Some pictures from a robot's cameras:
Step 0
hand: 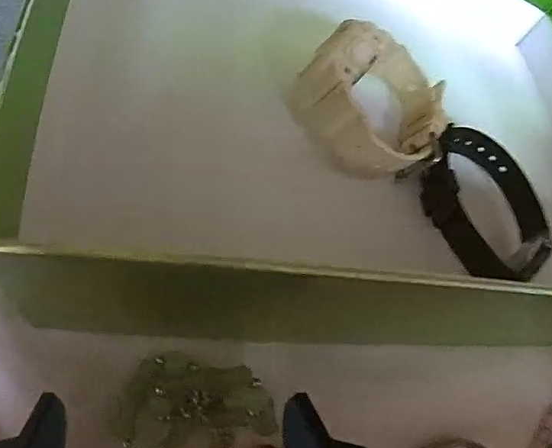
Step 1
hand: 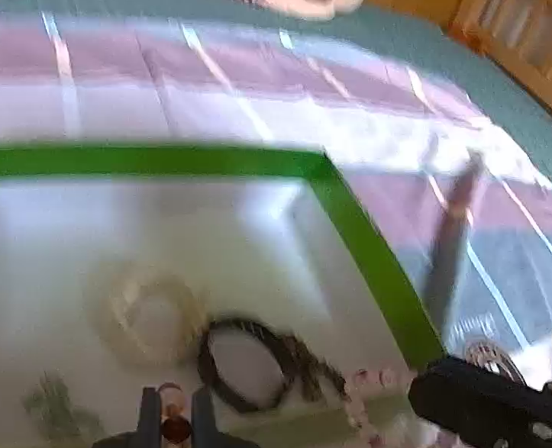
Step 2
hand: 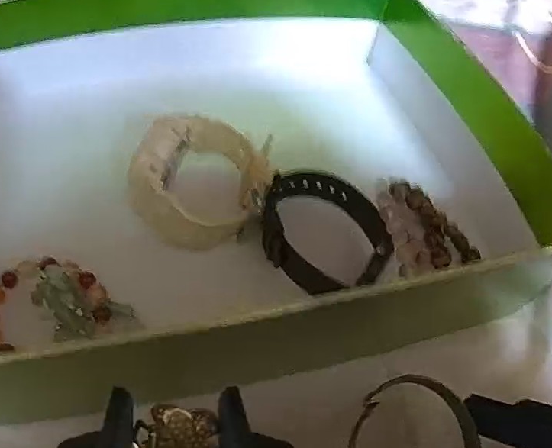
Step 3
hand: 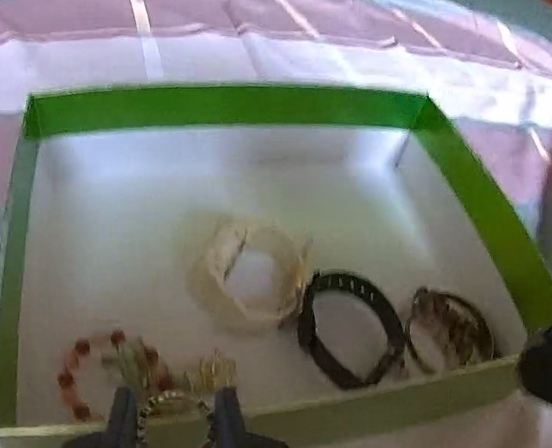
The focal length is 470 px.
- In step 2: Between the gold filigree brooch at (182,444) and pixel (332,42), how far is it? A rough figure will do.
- Around 27 centimetres, point to point.
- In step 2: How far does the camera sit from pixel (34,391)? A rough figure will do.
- Looks like 12 centimetres.
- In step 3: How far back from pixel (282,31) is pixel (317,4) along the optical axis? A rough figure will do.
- Depth difference is 9 centimetres.
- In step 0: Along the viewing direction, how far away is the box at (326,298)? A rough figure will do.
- The depth is 10 centimetres.
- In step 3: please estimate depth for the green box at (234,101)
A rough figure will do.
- That's 30 centimetres.
